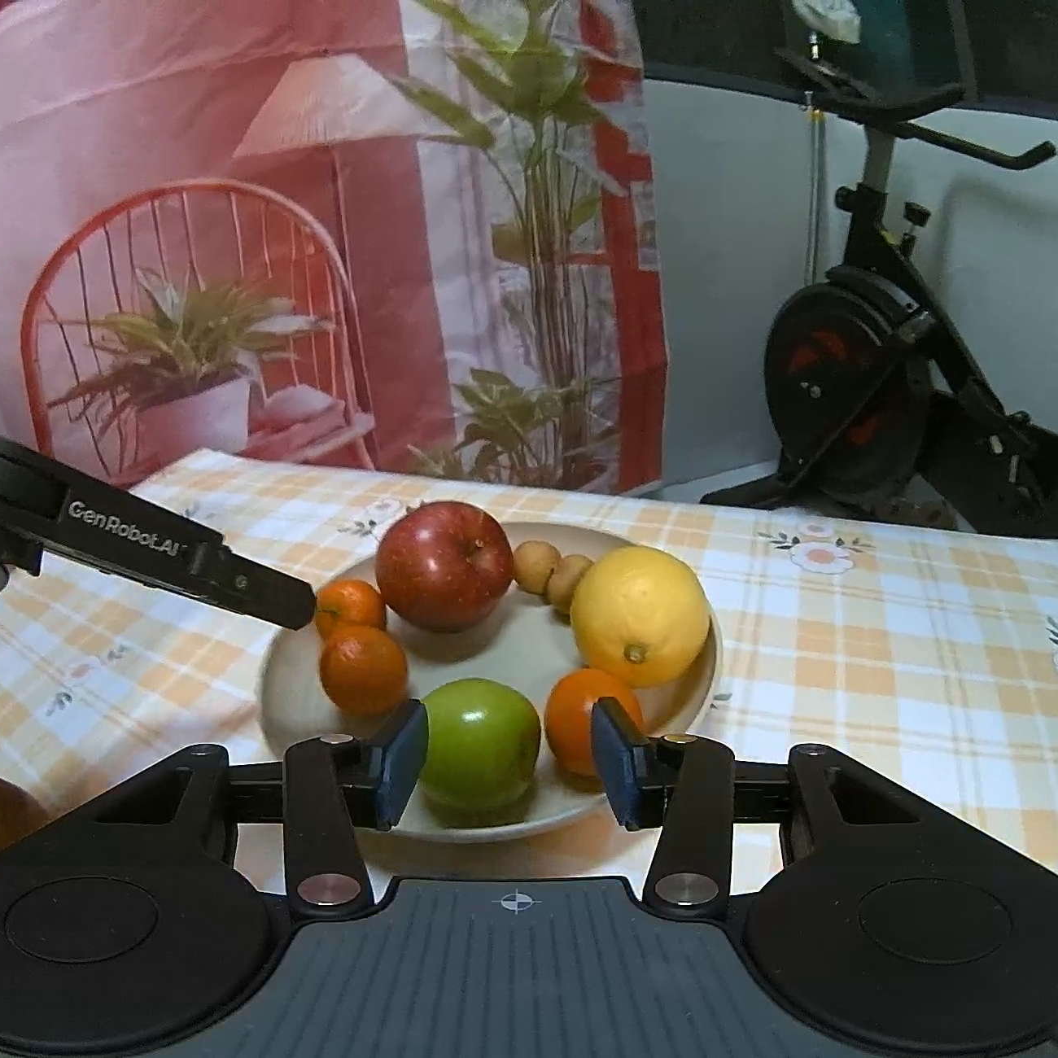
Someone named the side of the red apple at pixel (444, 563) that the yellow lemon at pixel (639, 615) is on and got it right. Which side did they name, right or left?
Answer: right
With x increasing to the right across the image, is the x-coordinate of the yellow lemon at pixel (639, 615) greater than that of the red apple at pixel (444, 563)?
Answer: yes
